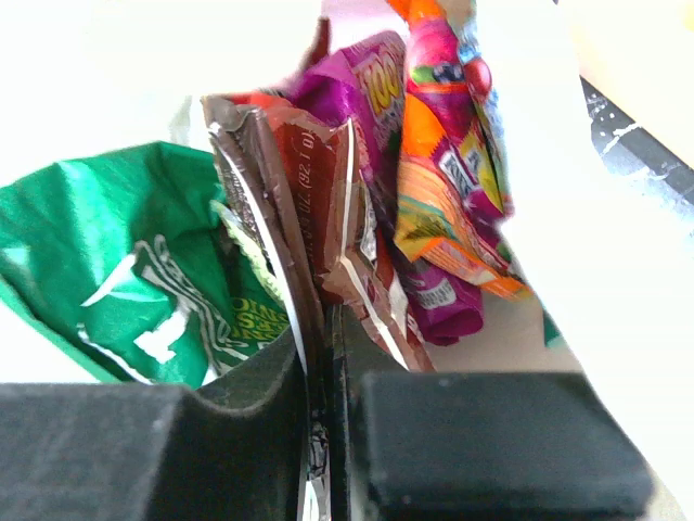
The red-brown snack packet near x=308, y=179 is how far from the spot at pixel x=280, y=497?
a) 0.147 m
b) 0.080 m
Answer: b
Would you say the red-brown snack packet near x=308, y=179 sits under 0.2 m away from the camera?
a) No
b) Yes
Answer: b
Tell me the distance between the spot at pixel x=138, y=233 and the spot at pixel x=427, y=94.
a) 0.030 m
b) 0.062 m
c) 0.129 m
d) 0.267 m
Answer: c
